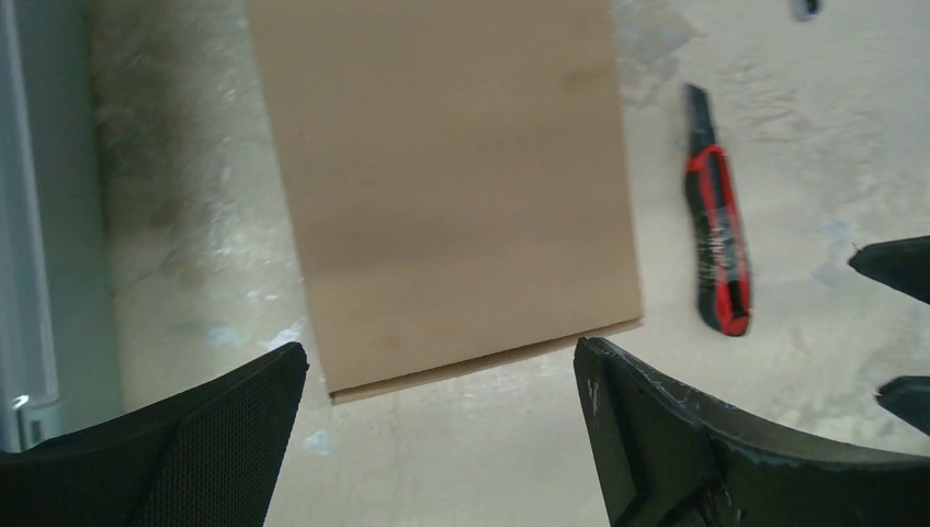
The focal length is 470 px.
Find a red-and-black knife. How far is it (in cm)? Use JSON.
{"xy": [725, 293], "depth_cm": 34.2}
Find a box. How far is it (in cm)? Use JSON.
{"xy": [443, 101], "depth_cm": 23.2}
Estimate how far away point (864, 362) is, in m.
0.411
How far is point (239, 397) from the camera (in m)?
0.106
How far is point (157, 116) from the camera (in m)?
0.256
